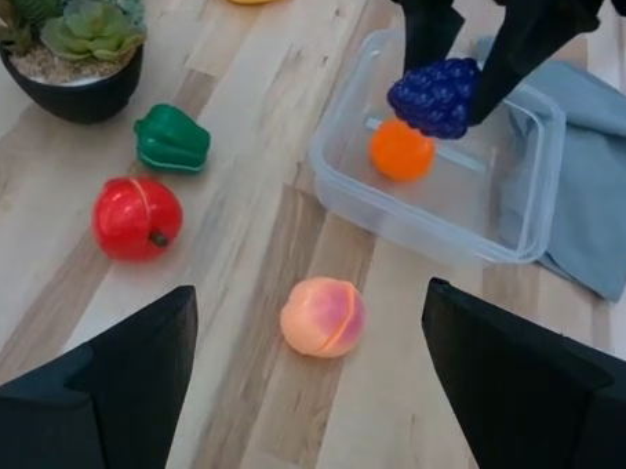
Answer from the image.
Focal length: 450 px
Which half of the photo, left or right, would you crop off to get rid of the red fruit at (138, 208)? left
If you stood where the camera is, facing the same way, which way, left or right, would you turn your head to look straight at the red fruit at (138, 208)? left
